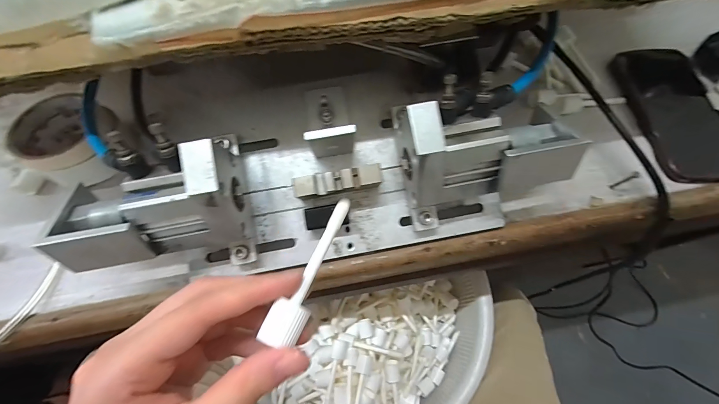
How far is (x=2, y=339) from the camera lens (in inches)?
10.02

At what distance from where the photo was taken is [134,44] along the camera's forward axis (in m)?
0.182

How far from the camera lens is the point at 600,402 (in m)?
0.867

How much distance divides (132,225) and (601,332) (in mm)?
1193

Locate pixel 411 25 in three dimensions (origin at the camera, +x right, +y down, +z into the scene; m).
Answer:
(0.032, -0.111, 0.193)

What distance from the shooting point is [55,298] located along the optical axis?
0.912 ft

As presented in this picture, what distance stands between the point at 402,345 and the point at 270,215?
0.269m

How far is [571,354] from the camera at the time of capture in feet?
3.005

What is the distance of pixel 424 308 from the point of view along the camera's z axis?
0.457 metres

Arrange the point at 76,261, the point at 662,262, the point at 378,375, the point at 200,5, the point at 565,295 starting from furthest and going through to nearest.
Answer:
the point at 662,262 > the point at 565,295 > the point at 378,375 > the point at 76,261 > the point at 200,5

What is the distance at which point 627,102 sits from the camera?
0.343 m

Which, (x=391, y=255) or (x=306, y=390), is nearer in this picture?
(x=391, y=255)

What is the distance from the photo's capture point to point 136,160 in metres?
0.209

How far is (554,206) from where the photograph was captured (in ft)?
0.983

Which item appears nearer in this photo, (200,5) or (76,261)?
(200,5)

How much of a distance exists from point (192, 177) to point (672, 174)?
43.5 centimetres

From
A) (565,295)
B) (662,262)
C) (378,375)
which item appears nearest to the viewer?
(378,375)

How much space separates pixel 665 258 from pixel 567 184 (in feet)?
3.468

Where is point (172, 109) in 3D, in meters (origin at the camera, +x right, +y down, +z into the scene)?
(-0.175, -0.086, 0.288)

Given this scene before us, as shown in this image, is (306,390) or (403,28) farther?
(306,390)

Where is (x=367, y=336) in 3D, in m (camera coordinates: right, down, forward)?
(0.010, 0.170, 0.391)

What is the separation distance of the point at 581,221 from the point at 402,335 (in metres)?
0.259

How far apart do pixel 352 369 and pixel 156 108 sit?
1.140 feet
